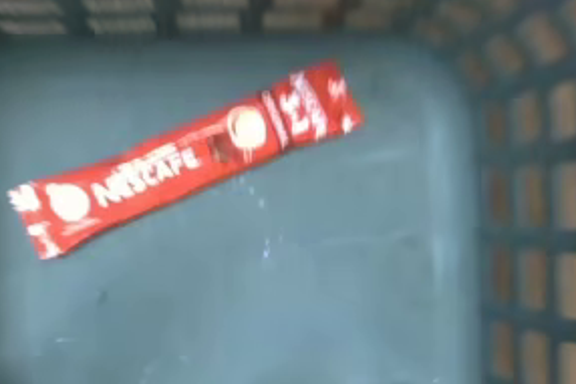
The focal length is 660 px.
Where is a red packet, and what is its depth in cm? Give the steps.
Position in the image: (297, 113)
Edge pixels: (25, 226), (349, 93)
Span in the image = √((349 − 25)² + (226 − 93)²) = 350 px
Real span ≈ 15.9 cm
Depth = focal length × real span / span in the image = 660 × 15.9 / 350 = 30.0 cm
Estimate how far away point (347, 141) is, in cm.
30.9
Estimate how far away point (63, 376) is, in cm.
29.6
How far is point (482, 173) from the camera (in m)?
0.299
